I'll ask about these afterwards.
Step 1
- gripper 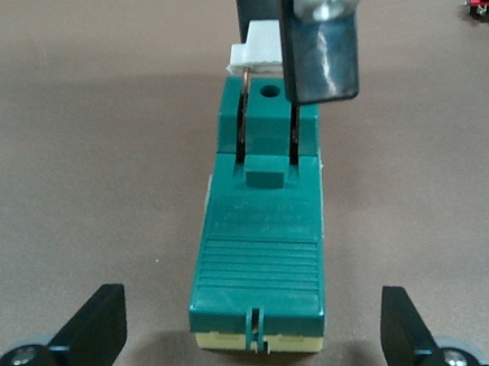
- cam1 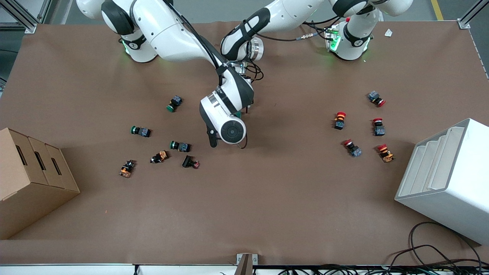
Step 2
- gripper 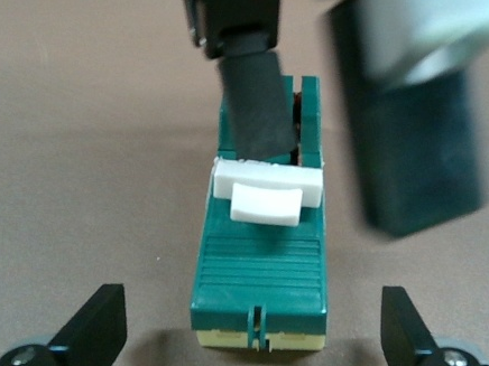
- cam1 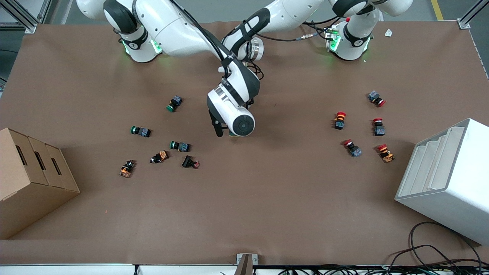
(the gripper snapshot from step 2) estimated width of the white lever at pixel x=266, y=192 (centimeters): 1.1
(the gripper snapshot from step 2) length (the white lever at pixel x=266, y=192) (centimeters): 2.2
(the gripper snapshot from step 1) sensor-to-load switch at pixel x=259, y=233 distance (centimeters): 15.0
